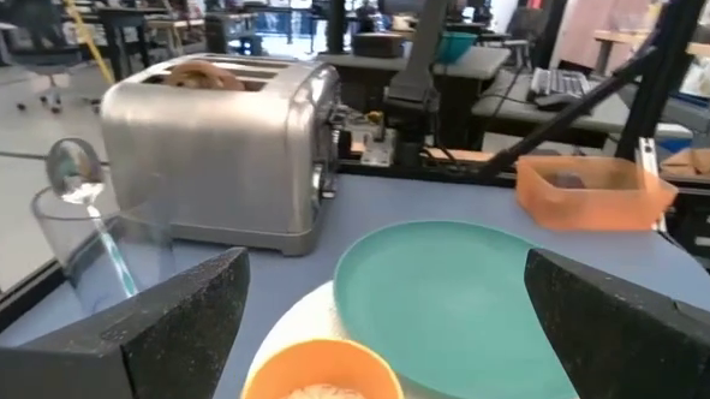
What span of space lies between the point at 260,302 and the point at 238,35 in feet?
14.019

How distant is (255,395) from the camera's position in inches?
7.89

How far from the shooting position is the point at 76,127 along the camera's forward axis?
129.03 inches

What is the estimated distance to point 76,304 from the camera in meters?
0.382

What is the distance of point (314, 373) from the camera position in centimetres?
22.7

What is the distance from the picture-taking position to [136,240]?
282mm

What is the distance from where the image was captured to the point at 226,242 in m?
0.467

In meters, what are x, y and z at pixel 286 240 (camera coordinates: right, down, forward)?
(-0.080, 0.049, 0.455)

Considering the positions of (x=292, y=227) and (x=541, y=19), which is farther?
(x=541, y=19)

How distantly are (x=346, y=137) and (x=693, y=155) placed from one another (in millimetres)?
1314

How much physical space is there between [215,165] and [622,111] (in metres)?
0.912

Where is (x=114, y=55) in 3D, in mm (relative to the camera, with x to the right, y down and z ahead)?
(-2062, -1231, 3315)

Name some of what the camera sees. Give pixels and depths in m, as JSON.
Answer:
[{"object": "metal spoon", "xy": [76, 170], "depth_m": 0.285}]

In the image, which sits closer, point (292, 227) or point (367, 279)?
point (367, 279)

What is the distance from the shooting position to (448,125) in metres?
0.957

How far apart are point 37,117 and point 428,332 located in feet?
14.255

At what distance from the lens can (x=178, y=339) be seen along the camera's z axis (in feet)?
0.230

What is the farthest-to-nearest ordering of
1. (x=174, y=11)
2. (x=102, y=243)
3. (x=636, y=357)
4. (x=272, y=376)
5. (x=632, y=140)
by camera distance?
(x=174, y=11) → (x=632, y=140) → (x=102, y=243) → (x=272, y=376) → (x=636, y=357)
